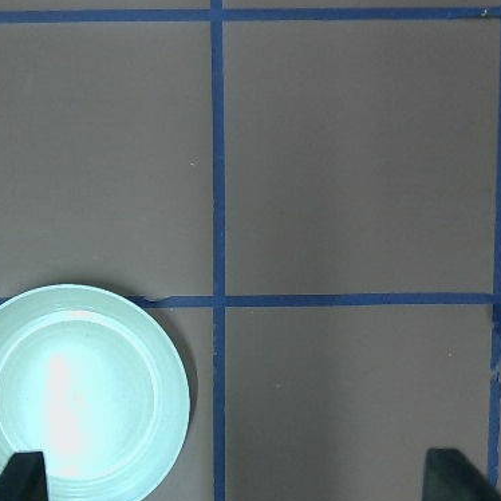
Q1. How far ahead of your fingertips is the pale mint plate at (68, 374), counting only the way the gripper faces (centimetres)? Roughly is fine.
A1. About 36 centimetres

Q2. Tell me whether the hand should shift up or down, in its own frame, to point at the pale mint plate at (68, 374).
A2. Down

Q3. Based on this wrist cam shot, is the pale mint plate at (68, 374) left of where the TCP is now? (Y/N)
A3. Y

